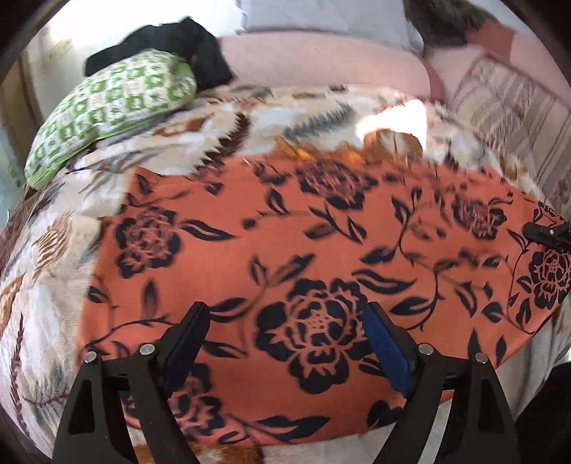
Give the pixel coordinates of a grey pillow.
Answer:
[321, 14]

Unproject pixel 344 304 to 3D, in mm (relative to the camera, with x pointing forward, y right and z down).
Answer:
(123, 35, 34)

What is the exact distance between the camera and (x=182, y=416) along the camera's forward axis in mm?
81

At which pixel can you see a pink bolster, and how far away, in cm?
[321, 64], 40.7 cm

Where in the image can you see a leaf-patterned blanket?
(53, 250)

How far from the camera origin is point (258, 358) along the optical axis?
0.105 metres

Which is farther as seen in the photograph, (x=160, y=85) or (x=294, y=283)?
(x=160, y=85)

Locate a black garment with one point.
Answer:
[178, 43]

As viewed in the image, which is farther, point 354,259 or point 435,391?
point 354,259

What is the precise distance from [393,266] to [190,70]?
1.983 ft

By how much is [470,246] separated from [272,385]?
7.67 inches

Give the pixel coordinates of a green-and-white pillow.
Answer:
(106, 110)

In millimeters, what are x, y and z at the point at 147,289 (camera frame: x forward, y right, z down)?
(129, -95, 31)

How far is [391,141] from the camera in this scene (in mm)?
311

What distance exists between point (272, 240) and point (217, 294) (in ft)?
0.172

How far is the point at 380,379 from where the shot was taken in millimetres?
94

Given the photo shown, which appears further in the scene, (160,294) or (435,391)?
(160,294)

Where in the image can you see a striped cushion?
[517,106]

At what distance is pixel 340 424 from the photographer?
3.16 inches

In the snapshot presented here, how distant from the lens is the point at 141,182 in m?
0.189

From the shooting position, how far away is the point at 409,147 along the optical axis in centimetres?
30.4

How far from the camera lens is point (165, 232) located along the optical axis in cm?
15.9

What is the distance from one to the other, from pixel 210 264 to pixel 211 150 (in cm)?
21.4
